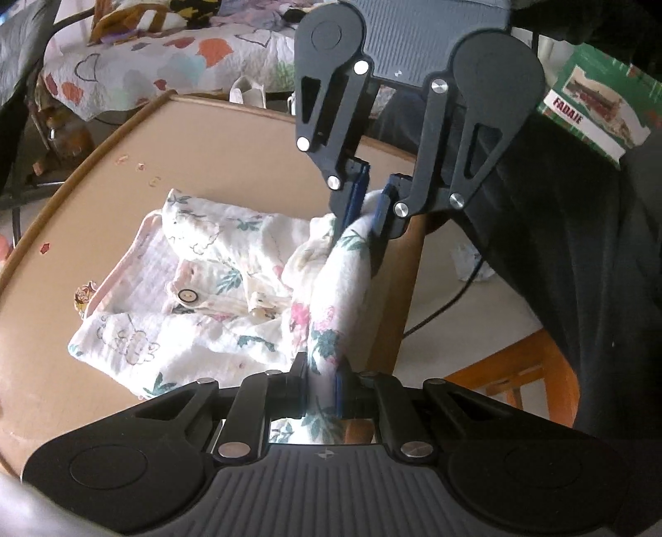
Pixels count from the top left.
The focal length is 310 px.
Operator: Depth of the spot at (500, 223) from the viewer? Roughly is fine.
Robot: ~276 mm
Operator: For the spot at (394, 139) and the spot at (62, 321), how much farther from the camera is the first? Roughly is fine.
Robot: ~159 mm
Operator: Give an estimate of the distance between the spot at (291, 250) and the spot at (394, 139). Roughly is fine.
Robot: ~235 mm
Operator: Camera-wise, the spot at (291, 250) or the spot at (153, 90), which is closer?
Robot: the spot at (291, 250)
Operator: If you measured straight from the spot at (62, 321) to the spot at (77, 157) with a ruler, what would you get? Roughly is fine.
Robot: ~1093 mm
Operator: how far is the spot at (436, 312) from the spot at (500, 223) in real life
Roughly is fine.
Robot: ~567 mm
